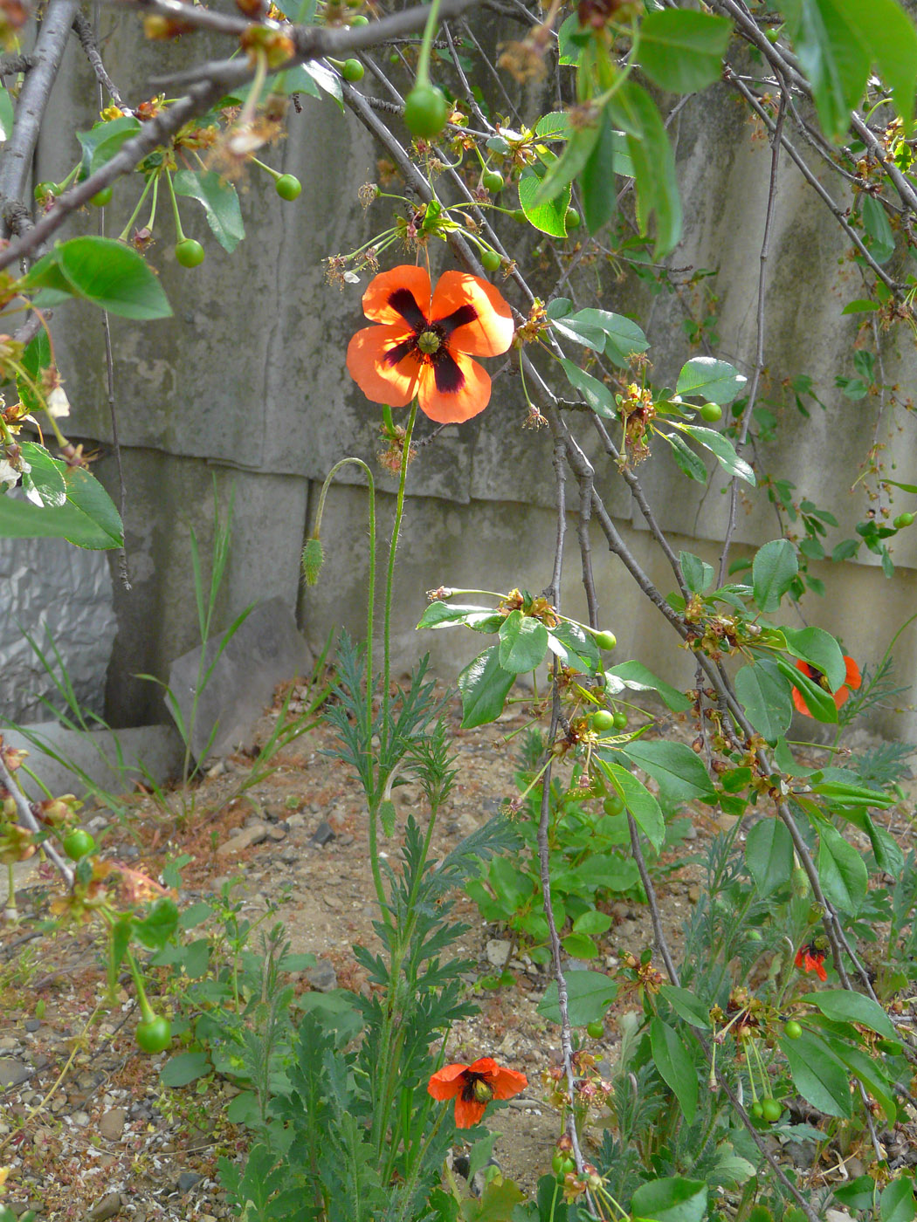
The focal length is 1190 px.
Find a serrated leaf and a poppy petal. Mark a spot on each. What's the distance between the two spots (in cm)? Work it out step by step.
Serrated leaf: at (674, 1066), depth ~ 54.1 cm
Poppy petal: at (485, 319), depth ~ 49.8 cm
Offset across the image ~ 33.9 cm
Depth offset = 54.1 - 49.8 = 4.3 cm
Distance = sqrt(offset across the image**2 + depth offset**2) = sqrt(33.9**2 + 4.3**2) = 34.2 cm
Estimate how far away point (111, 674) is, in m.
1.509
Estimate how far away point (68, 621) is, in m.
1.417
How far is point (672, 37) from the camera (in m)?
0.306
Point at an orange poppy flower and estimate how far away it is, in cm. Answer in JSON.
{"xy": [430, 342], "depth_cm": 53.3}
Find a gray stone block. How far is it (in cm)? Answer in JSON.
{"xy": [237, 677], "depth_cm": 133.6}
